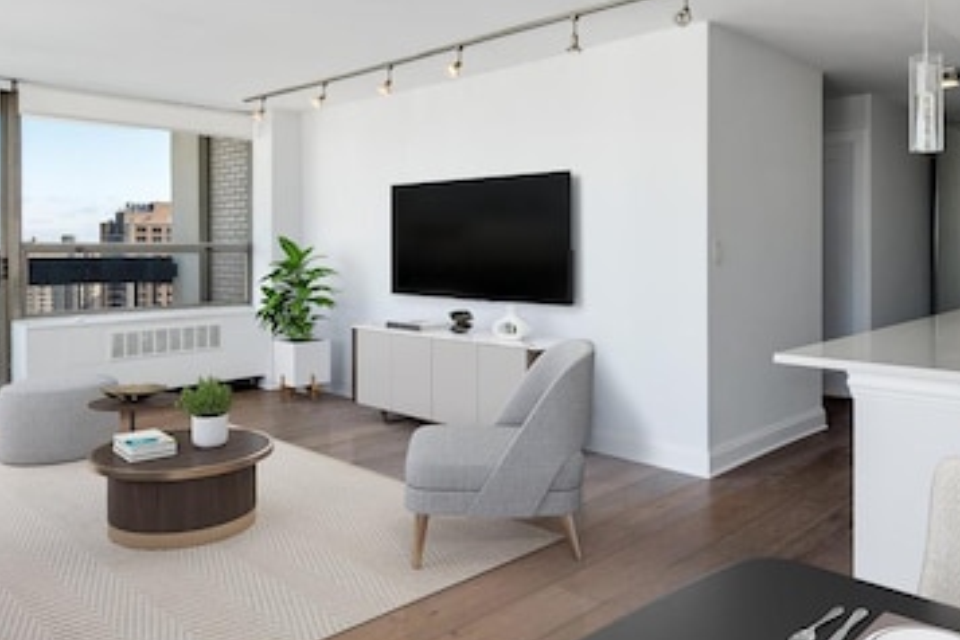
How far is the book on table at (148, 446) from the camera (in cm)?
344.3
